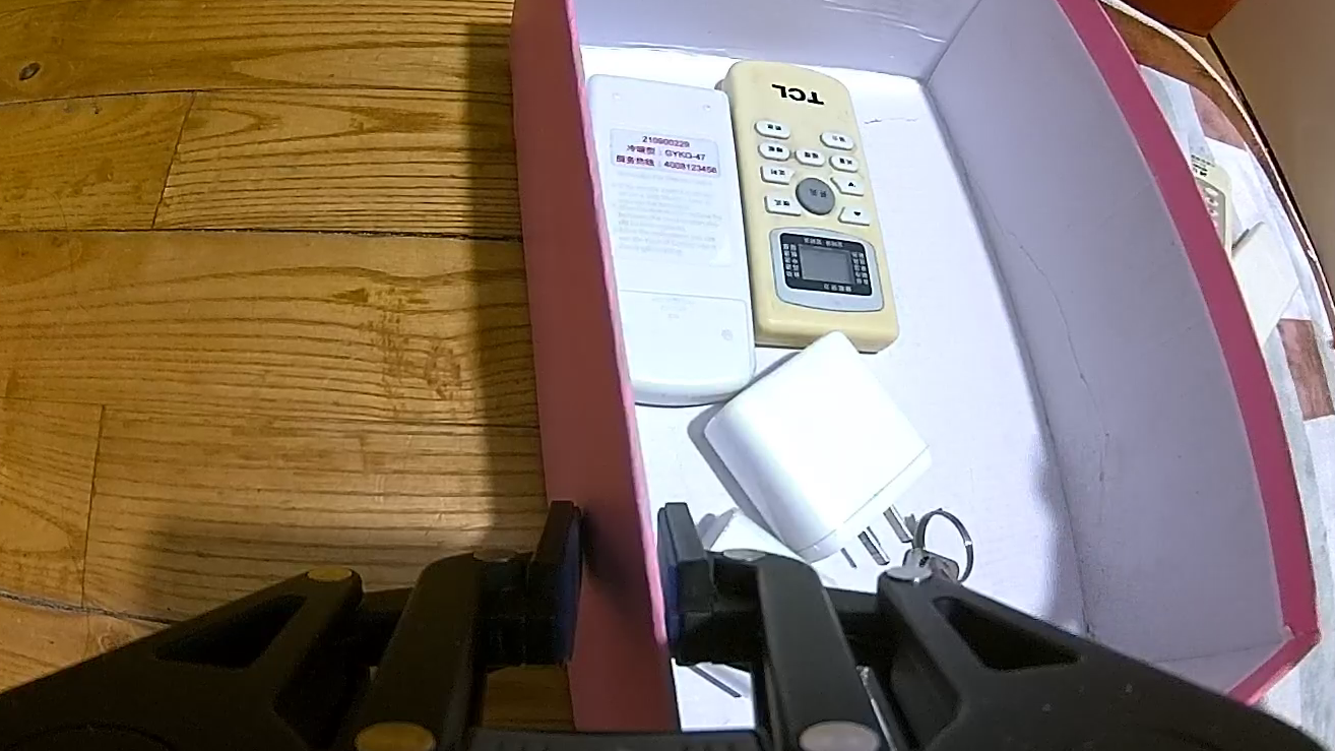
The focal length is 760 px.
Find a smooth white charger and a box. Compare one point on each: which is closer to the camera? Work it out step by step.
Smooth white charger: at (814, 440), depth ~ 21.6 cm
Box: at (1079, 372), depth ~ 24.9 cm
Compare the depths: 21.6 < 24.9
Closer: smooth white charger
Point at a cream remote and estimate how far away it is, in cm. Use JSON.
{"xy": [819, 275], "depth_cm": 25.3}
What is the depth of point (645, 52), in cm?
29.3
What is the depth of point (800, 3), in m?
0.278
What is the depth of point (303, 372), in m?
0.231
